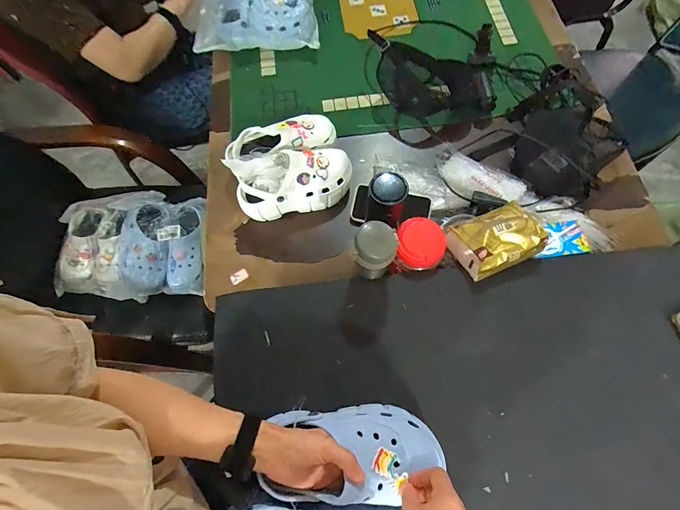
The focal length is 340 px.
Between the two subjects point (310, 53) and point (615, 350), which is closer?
point (615, 350)

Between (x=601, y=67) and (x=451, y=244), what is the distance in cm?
109.8

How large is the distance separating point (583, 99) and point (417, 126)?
38.4cm

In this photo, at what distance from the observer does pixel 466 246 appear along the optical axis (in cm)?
59.3

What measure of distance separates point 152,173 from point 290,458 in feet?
4.857

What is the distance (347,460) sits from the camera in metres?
0.383

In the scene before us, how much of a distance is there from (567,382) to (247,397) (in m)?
0.495

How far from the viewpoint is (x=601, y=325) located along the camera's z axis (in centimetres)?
54.5

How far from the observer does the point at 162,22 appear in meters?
0.818

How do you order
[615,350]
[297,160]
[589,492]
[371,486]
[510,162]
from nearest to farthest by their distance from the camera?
[371,486] → [589,492] → [615,350] → [297,160] → [510,162]

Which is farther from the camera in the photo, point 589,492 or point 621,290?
point 621,290

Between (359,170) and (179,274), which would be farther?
(179,274)

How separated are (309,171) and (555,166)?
50.8 cm

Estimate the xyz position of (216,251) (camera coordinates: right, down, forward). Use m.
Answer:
(-0.257, -0.008, 0.704)

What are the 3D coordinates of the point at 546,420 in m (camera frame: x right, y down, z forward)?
(0.302, 0.243, 0.499)

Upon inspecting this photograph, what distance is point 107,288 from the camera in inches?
35.70

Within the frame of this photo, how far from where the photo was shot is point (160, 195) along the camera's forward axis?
3.288ft

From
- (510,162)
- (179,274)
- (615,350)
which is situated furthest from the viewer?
(179,274)

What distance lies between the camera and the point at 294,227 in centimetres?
74.9

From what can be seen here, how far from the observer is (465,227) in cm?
57.9

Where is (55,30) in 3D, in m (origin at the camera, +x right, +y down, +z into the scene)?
(-0.623, -0.491, 0.743)

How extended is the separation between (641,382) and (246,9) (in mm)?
1093

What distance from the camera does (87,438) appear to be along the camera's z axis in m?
0.227
